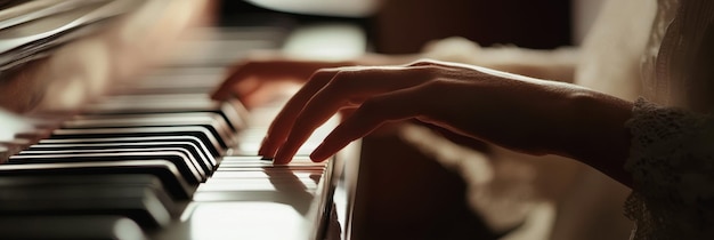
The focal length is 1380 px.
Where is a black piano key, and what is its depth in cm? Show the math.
Position in the image: (121, 156)
Edges: (14, 156), (196, 162)
Size in pixels = sqrt((196 - 14)^2 + (162 - 156)^2) = 182 px
Physical size: about 9.2 cm
Depth = focal length * physical size / size in pixels = 1380 * 9.2 / 182 = 69.8 cm
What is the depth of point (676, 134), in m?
0.664
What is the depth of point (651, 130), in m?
0.666
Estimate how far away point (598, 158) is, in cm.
68.1
